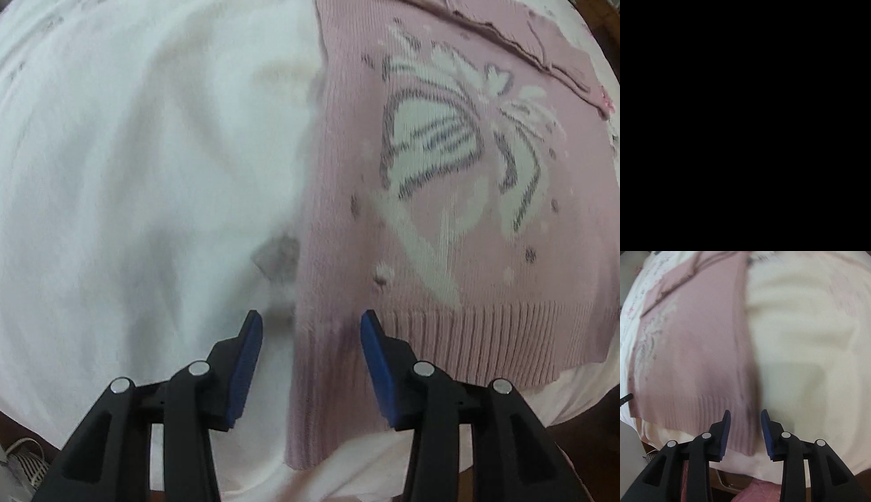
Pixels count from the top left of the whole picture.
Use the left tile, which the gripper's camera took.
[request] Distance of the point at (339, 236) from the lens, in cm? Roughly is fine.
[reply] Approximately 13 cm
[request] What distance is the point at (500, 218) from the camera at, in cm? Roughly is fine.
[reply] Approximately 16 cm
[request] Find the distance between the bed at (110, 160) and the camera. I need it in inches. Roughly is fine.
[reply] Approximately 5 in
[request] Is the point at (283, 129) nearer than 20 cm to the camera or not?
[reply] Yes
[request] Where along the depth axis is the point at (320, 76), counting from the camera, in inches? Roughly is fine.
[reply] Approximately 6 in
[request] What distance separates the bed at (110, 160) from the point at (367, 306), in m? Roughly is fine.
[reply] Approximately 0.16 m
